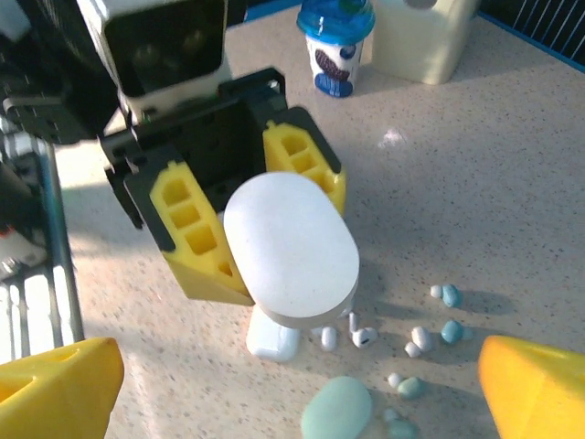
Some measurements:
- the blue-lidded cup at column 335, row 26 in-plane fingertip correction (cm): right: 4.7, then up: 9.5
- gripper lateral delta to the white stemmed earbud at column 362, row 337 (cm): right: 5.6
- Euclidean distance to the white charging case at column 293, row 247 from fingertips (cm): 3.8
- TCP approach distance the blue-lidded cup at column 335, row 26 (cm): 42.0
- forward gap from the jaw tips along the approach axis to the white stemmed earbud at column 362, row 337 (cm): 16.2
